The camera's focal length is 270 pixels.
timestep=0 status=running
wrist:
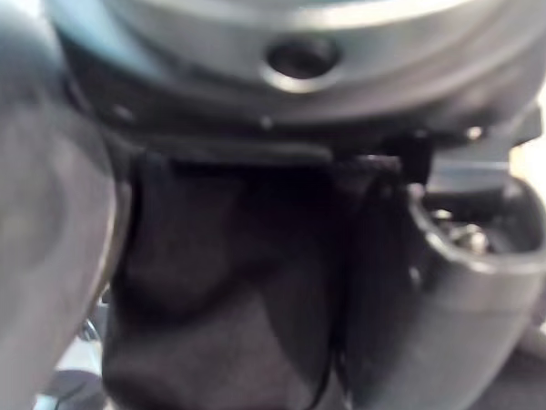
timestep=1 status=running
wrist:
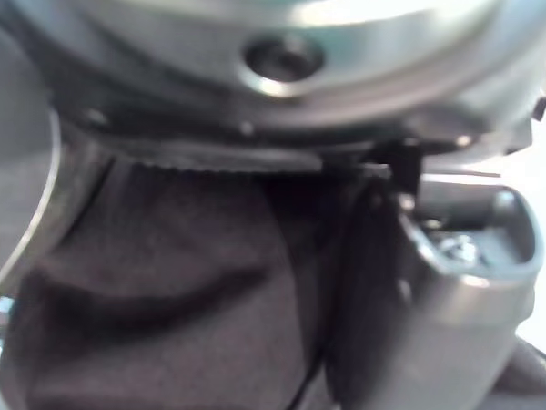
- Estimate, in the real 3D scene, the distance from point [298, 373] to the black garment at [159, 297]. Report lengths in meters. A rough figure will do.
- 0.05 metres
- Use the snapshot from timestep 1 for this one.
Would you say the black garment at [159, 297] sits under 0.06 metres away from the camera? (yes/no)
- no
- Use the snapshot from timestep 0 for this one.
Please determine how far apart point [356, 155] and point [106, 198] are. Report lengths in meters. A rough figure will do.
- 0.07 metres
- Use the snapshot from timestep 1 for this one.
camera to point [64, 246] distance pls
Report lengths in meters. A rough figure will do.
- 0.09 metres
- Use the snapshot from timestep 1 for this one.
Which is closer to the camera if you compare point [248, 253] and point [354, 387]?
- point [354, 387]
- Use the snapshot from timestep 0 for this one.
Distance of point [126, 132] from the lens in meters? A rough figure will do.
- 0.06 metres
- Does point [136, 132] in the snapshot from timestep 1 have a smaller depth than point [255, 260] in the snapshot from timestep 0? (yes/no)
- yes
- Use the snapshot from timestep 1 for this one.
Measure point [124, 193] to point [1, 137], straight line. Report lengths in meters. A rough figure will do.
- 0.03 metres
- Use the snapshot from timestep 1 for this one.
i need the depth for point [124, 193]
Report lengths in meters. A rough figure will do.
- 0.09 metres
